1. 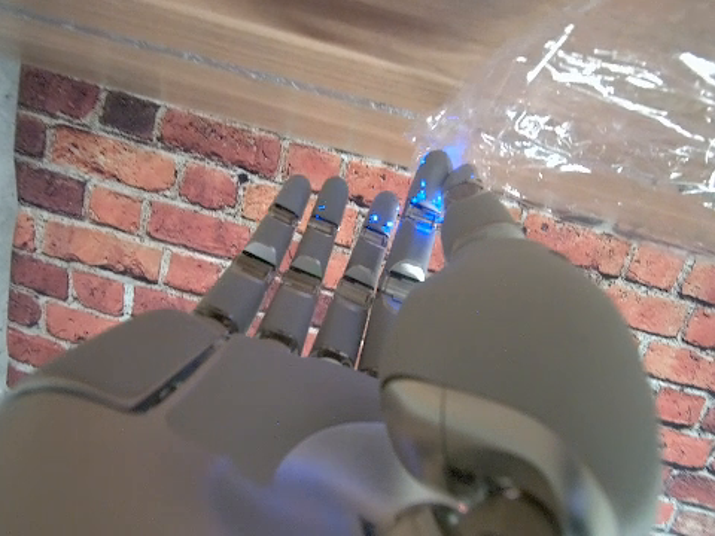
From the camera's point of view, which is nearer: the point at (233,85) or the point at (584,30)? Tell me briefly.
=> The point at (584,30) is closer to the camera.
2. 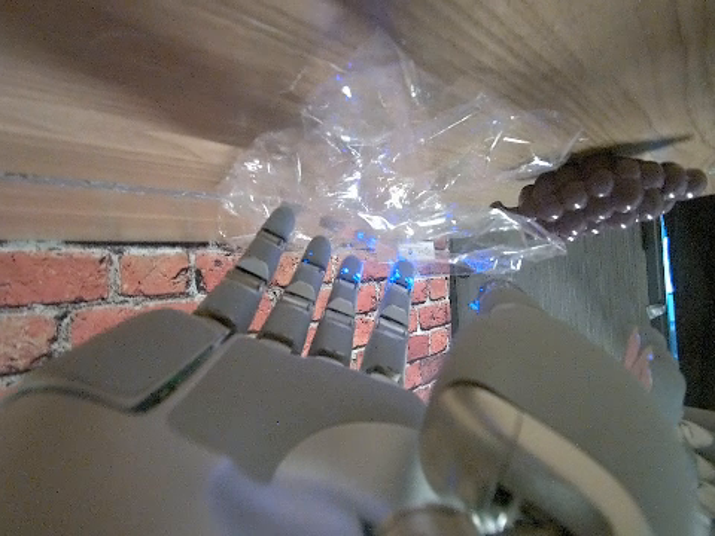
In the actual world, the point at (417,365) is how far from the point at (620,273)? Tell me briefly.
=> I get 125.3 centimetres.
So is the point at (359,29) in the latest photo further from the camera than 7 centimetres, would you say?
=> yes
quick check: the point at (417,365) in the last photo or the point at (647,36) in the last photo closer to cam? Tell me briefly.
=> That's the point at (647,36) in the last photo.
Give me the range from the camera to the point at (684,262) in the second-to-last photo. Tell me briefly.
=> That's 54.9 centimetres.
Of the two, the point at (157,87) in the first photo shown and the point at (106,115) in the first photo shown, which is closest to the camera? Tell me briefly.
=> It looks like the point at (157,87) in the first photo shown is nearer.
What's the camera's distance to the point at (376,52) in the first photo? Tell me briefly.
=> About 18.3 centimetres from the camera.
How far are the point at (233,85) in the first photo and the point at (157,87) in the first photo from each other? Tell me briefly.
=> About 17.7 centimetres.
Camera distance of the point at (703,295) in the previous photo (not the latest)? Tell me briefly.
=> I'd say 55.7 centimetres.
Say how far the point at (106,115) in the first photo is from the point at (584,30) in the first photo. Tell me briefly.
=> Roughly 63.5 centimetres.
